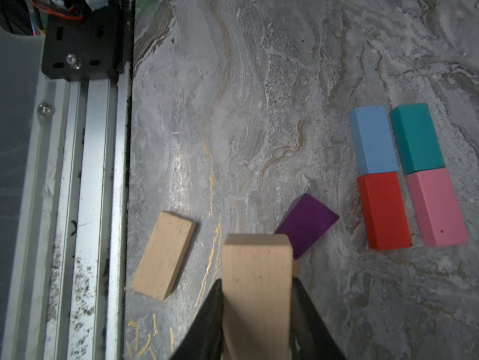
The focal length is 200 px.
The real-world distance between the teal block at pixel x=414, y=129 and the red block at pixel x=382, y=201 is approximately 7.3 centimetres.
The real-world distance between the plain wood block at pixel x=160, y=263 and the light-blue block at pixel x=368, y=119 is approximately 21.4 centimetres.
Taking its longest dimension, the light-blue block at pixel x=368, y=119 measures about 5.9 centimetres.
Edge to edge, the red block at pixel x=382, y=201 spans 3.3 centimetres.
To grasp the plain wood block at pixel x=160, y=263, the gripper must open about 3.1 centimetres.
